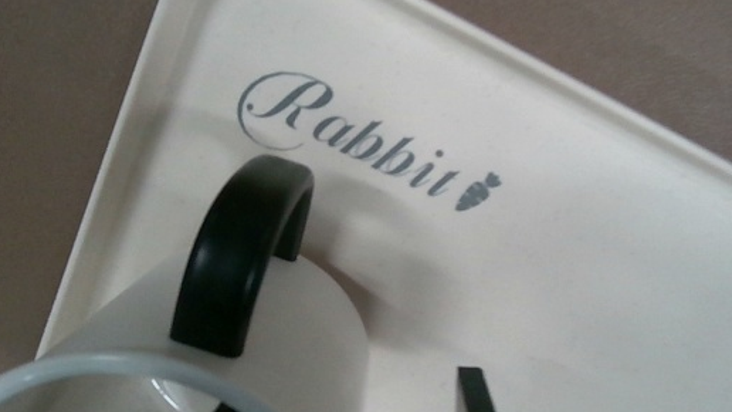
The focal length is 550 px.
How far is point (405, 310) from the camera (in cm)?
19.1
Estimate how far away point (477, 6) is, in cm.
16.8
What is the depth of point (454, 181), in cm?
17.8
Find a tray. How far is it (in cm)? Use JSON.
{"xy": [641, 297], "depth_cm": 18.7}
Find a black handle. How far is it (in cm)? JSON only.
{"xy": [254, 220], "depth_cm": 11.5}
